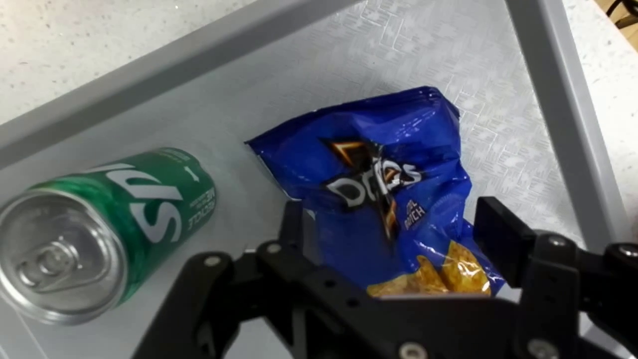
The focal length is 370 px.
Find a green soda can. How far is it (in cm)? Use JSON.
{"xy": [93, 226], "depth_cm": 13.3}
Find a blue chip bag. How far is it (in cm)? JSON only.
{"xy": [362, 157], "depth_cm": 18.1}
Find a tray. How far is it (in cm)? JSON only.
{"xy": [196, 97], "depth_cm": 22.6}
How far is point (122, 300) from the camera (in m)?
0.143
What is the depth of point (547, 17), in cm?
21.0
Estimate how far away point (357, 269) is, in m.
0.195
